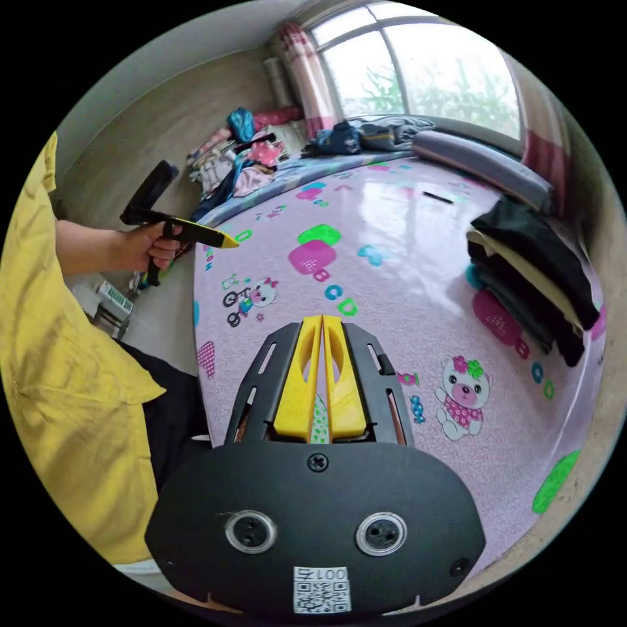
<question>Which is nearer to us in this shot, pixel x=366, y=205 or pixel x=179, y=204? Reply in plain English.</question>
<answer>Measured from the camera, the closer of pixel x=366, y=205 and pixel x=179, y=204 is pixel x=366, y=205.</answer>
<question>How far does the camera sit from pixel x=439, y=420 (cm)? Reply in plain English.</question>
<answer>The distance between the camera and pixel x=439, y=420 comes out to 21.3 cm.</answer>
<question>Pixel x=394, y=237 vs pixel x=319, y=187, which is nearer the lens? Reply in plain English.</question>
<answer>Comparing pixel x=394, y=237 and pixel x=319, y=187, the smaller distance from the camera belongs to pixel x=394, y=237.</answer>
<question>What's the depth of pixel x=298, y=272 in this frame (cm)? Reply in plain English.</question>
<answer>The camera sees pixel x=298, y=272 at a depth of 46.2 cm.</answer>
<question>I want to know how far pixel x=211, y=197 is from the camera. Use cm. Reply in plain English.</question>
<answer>Pixel x=211, y=197 appears at a camera distance of 95.2 cm.</answer>
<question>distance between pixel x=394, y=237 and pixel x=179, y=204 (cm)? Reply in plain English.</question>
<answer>Going straight from pixel x=394, y=237 to pixel x=179, y=204 covers 287.8 cm.</answer>
